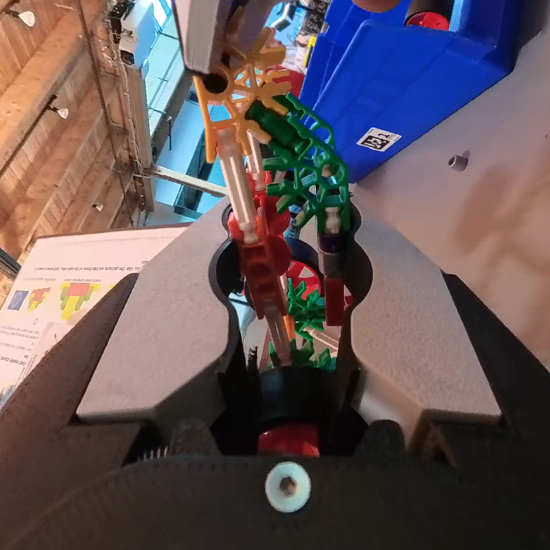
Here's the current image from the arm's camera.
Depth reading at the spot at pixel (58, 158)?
4.74 m

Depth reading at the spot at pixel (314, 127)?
0.11 m

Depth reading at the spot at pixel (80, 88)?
4.81 m

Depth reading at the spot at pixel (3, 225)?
4.36 m

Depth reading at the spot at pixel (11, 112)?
3.49 m

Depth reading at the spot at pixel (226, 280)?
0.10 m

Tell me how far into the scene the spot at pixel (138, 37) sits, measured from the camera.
3.97 m

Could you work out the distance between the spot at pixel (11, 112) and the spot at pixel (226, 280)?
4.50 m

